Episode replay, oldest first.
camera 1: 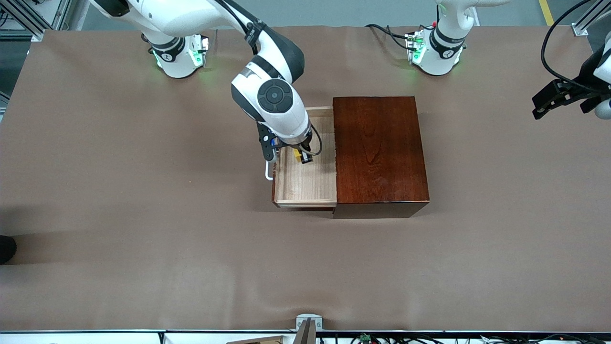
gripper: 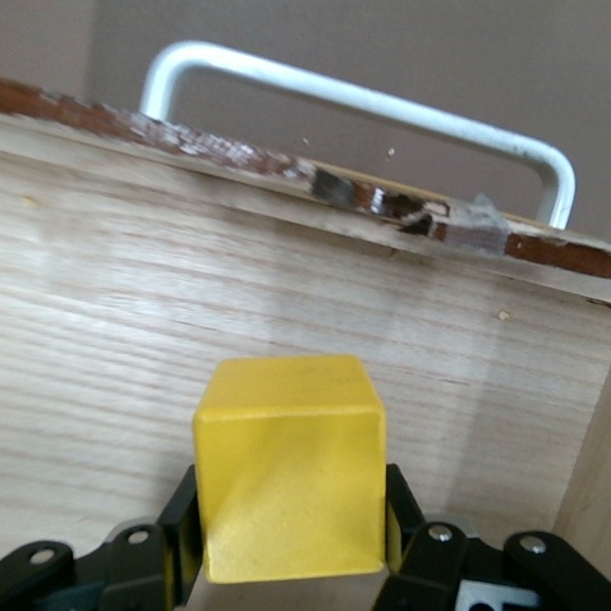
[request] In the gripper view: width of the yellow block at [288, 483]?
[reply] 4.7 centimeters.
